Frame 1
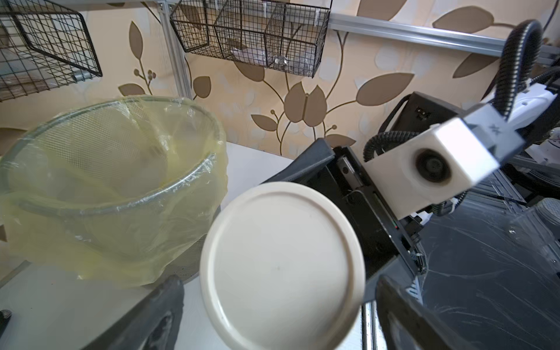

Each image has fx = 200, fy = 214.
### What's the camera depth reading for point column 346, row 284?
~9.6 centimeters

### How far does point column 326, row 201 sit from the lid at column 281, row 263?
~3.7 centimeters

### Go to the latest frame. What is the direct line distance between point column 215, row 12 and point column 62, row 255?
~62.3 centimeters

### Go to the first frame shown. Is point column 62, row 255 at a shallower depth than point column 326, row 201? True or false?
False

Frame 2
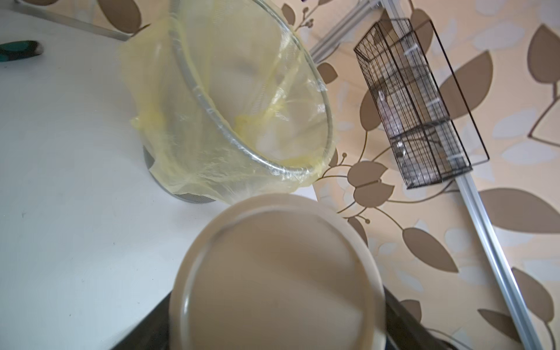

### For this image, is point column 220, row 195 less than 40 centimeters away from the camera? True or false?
True

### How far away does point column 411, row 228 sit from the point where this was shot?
~59.3 centimeters

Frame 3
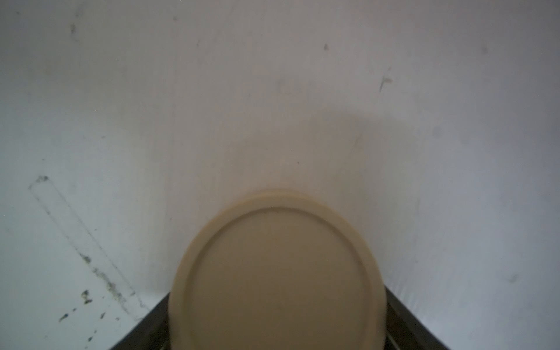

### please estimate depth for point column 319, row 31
~7.9 centimeters

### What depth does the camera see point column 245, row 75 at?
~8.2 centimeters

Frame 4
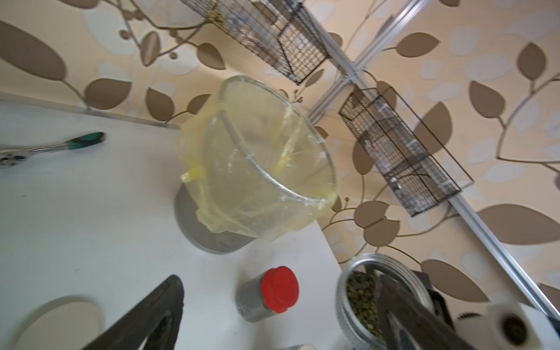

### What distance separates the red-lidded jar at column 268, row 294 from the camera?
~34.3 centimeters

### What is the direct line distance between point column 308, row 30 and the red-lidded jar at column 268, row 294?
~57.3 centimeters

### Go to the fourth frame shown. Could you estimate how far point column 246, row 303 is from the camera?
~38.2 centimeters

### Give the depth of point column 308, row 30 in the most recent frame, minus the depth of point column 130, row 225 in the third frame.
40.8 centimeters

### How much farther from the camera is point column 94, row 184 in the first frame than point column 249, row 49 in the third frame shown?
26.6 centimeters

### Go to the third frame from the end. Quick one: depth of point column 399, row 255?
~62.3 centimeters

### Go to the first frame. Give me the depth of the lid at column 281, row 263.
~9.7 centimeters

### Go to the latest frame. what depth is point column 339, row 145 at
~79.2 centimeters

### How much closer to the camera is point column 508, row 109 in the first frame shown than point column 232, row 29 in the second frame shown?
19.7 centimeters

